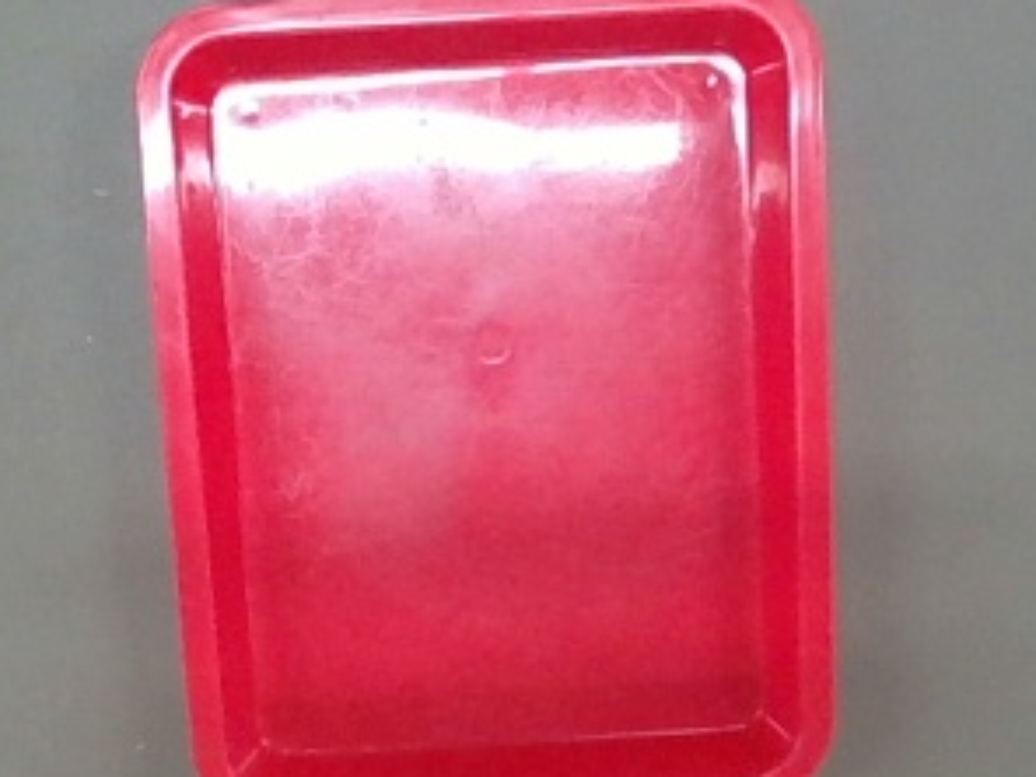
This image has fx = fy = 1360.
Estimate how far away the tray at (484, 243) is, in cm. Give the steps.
Real size ≈ 26.4 cm
Edge pixels: (165, 424), (829, 383)
Size in pixels = √((829 − 165)² + (424 − 383)²) = 665 px
Depth = focal length × real size ÷ size in pixels = 1360 × 26.4 ÷ 665 = 54.0 cm
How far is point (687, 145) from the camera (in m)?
0.550
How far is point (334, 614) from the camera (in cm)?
57.7
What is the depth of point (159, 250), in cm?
52.7
